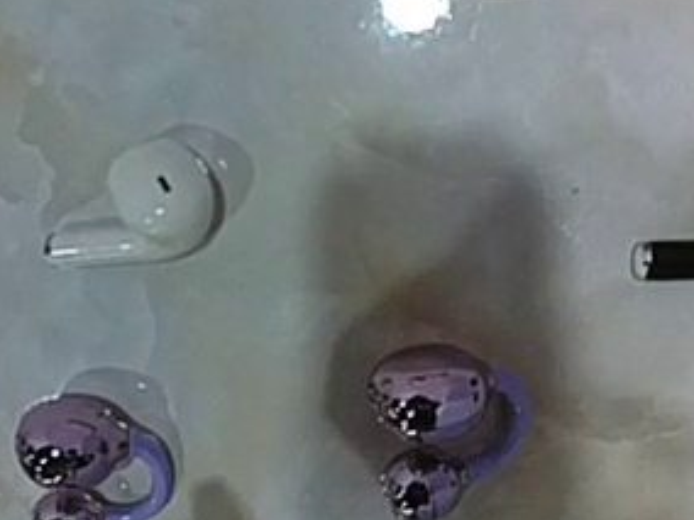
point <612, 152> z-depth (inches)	5.0
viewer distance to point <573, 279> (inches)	5.1
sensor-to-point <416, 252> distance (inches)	5.2
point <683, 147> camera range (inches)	4.9
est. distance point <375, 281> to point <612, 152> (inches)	1.7
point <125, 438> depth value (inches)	5.3
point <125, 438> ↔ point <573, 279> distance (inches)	3.0
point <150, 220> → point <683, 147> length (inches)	3.3
